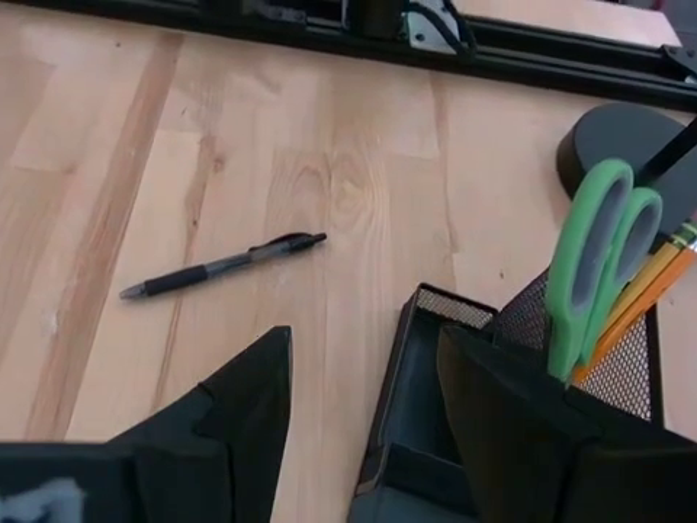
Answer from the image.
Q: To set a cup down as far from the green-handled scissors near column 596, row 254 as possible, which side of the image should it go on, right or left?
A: Left
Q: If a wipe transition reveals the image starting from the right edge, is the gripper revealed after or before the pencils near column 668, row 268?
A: After
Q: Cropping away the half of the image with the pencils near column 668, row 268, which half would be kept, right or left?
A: Left
